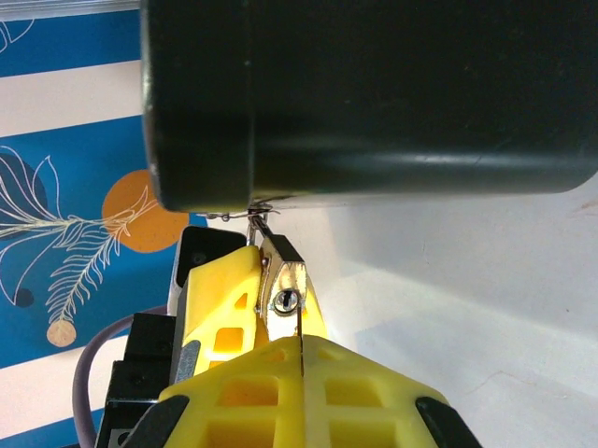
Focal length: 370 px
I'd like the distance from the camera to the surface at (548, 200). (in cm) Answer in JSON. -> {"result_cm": 12.0}
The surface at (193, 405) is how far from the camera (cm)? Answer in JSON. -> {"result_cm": 6.1}
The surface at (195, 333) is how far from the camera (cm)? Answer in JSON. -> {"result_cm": 12.5}
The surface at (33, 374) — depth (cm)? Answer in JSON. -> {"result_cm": 66.8}
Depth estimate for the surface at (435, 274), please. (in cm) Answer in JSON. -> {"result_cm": 19.7}
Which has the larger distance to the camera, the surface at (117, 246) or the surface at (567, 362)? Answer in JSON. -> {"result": "surface at (117, 246)"}
